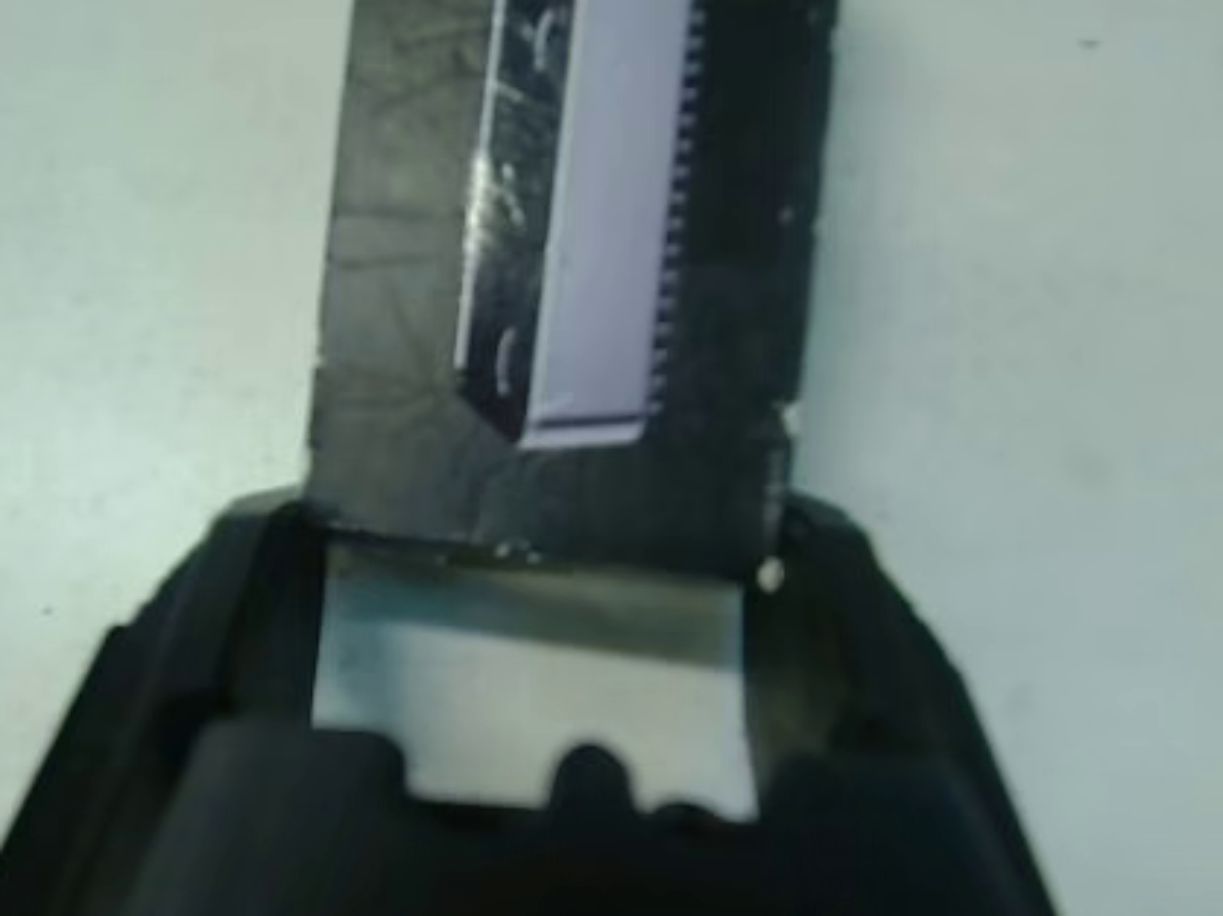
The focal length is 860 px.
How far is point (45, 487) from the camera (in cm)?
12.7
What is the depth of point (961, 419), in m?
0.135
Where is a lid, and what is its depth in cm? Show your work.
Position in the image: (577, 171)
Opposite edges: (339, 188), (810, 233)
Apparent span = sqrt((810 - 339)**2 + (233 - 188)**2) = 473 px
Actual span ~ 5.4 cm
Depth = focal length * actual span / apparent span = 860 * 5.4 / 473 = 9.8 cm
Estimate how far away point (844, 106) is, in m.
0.144
